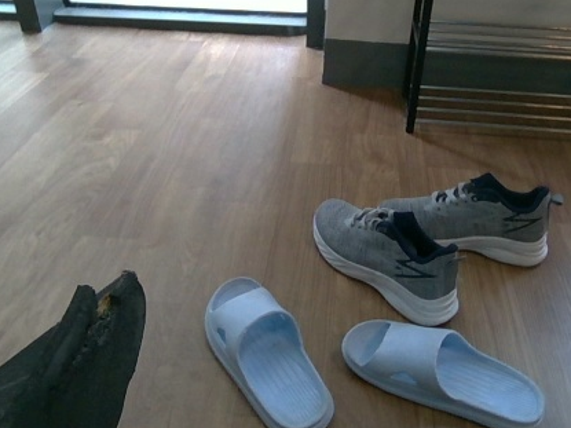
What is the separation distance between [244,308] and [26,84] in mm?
1027

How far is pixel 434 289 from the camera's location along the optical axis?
0.729 meters

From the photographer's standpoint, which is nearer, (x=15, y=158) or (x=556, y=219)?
(x=556, y=219)

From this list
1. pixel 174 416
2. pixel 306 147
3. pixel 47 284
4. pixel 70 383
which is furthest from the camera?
pixel 306 147

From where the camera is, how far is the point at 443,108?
3.972 feet

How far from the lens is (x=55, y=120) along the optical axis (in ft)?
4.037

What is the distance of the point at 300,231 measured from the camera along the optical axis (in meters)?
0.881

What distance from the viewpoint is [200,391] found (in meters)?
0.667

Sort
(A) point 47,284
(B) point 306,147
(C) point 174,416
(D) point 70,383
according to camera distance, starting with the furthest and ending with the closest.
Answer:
(B) point 306,147, (A) point 47,284, (C) point 174,416, (D) point 70,383

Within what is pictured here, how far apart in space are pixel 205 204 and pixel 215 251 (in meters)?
0.127

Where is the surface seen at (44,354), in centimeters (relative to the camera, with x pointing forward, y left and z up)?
(7.8, 3.3, -1.9)

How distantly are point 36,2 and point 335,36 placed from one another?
1033 mm

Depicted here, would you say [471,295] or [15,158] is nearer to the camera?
[471,295]

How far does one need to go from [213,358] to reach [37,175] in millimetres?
565

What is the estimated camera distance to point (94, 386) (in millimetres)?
84

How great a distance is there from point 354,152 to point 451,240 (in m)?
0.315

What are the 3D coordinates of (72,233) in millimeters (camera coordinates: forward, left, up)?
(897, 339, -29)

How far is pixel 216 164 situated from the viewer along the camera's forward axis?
3.457 ft

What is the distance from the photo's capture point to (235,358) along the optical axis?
0.670m

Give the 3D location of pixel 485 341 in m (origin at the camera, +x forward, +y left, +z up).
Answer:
(0.709, -0.258, -0.165)

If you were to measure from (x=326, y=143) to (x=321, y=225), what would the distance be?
312 millimetres

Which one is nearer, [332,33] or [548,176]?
[548,176]

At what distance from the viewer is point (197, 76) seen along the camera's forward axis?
1.402m
